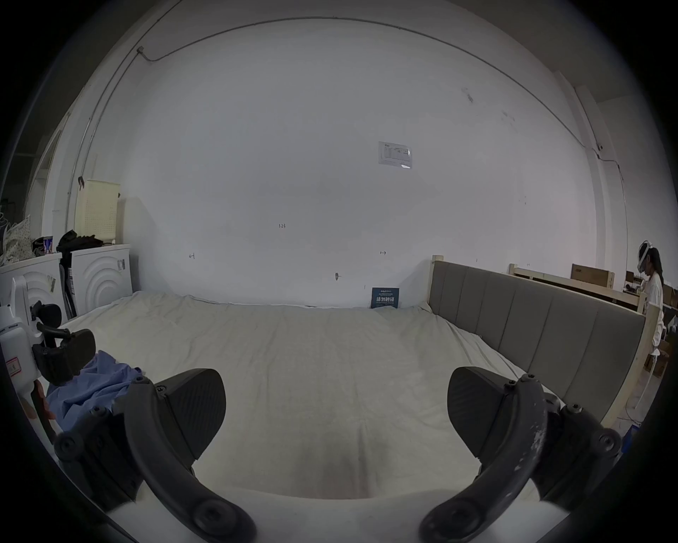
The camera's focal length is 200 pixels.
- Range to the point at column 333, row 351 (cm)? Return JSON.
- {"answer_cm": 65.3}
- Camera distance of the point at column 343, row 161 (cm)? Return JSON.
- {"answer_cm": 110.6}
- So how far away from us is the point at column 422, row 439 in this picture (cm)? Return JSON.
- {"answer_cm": 29.8}
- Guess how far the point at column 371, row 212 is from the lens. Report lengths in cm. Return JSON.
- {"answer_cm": 116.4}
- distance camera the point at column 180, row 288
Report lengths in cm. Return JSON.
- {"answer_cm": 113.9}
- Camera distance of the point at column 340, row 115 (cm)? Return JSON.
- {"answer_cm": 105.0}
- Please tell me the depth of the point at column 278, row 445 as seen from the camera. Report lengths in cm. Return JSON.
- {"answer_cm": 28.3}
